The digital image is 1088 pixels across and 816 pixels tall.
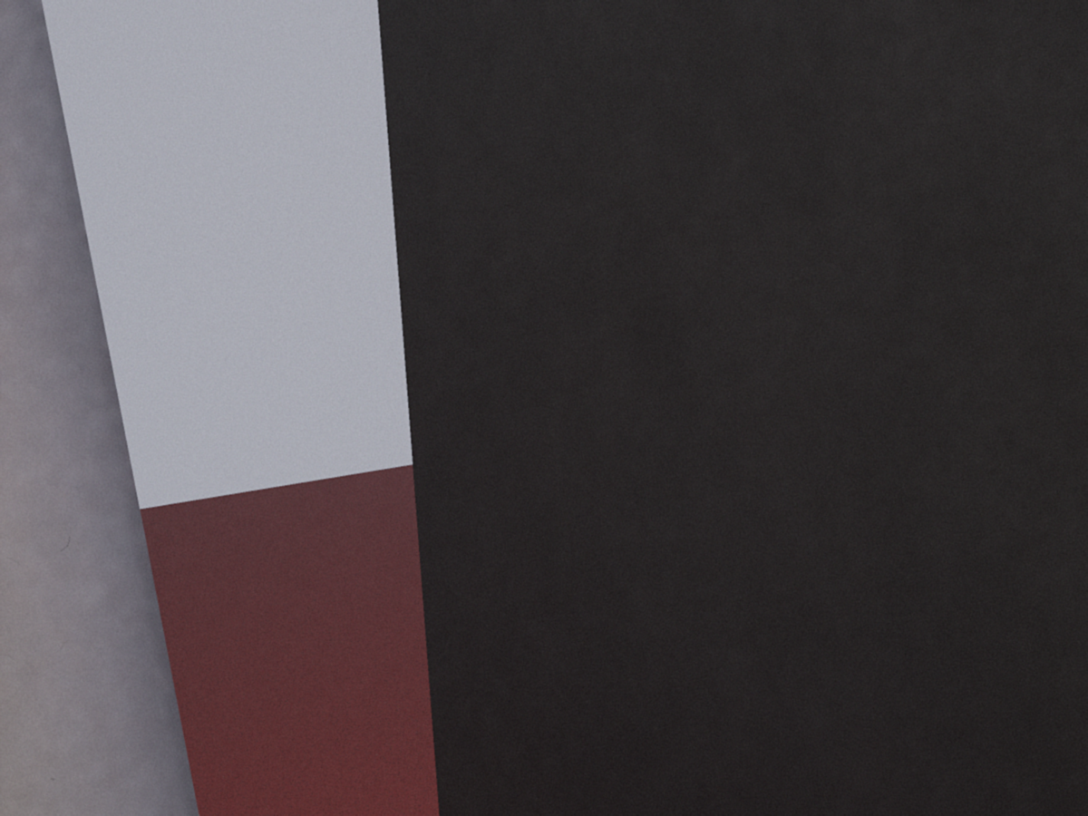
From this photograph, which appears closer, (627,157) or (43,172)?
(43,172)

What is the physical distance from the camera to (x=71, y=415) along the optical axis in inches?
15.67

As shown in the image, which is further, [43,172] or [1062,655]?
[1062,655]

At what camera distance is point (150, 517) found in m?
5.09

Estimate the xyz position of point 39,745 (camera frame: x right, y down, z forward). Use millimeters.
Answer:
(-108, 72, 395)

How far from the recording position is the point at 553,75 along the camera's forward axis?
0.80 metres

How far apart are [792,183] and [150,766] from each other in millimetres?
341

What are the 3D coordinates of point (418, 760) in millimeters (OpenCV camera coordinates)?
(-215, 603, 3162)

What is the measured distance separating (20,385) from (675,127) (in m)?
0.38

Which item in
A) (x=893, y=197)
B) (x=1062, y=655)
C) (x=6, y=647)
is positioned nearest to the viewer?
(x=6, y=647)

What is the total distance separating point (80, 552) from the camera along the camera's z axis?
39.8cm

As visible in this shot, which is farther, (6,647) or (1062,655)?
(1062,655)

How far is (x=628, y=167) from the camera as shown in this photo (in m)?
0.76

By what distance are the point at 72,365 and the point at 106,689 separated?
0.07 metres

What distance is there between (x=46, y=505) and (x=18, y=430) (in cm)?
1.7

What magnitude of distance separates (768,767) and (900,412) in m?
0.18

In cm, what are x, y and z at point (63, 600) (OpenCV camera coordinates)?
(-10.3, 4.1, 39.5)

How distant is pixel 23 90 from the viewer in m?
0.40

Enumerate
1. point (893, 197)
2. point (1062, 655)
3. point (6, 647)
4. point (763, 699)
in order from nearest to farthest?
point (6, 647) < point (1062, 655) < point (893, 197) < point (763, 699)

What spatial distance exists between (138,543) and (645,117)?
1.239 feet

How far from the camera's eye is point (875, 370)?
24.64 inches

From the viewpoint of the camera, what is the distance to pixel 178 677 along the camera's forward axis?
3.69 meters

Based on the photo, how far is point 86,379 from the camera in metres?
0.40
